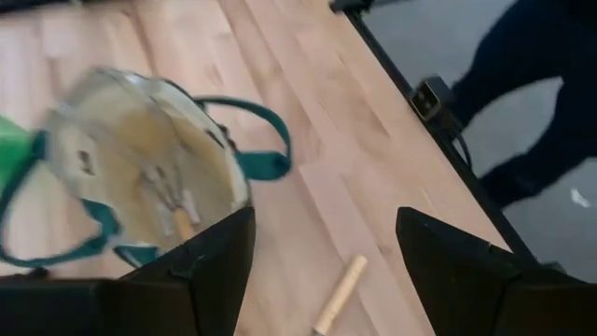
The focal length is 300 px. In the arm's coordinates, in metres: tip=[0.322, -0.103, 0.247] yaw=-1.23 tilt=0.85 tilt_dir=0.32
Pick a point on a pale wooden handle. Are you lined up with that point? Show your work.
Pale wooden handle: pixel (345, 288)
Where the gripper would land, going straight down: (306, 298)
Offset right in the image ≈ 0.041 m
Offset up in the image ≈ 0.008 m
Image right, in the arm's axes = (cos(yaw), sin(yaw)) = (cos(-1.23), sin(-1.23)) = (0.334, -0.942)
Image up, in the arm's axes = (-sin(yaw), cos(yaw)) = (0.942, 0.334)
Move = offset right · image right + offset up · image up = 0.041 · (0.334, -0.942) + 0.008 · (0.942, 0.334) = (0.021, -0.036) m
Goal = tip + move = (0.322, -0.103) + (0.021, -0.036) = (0.343, -0.139) m
Length of the move = √(0.021² + (-0.036)²) = 0.042 m
Lined up (within 0.02 m)? 0.042 ≥ 0.02, so no
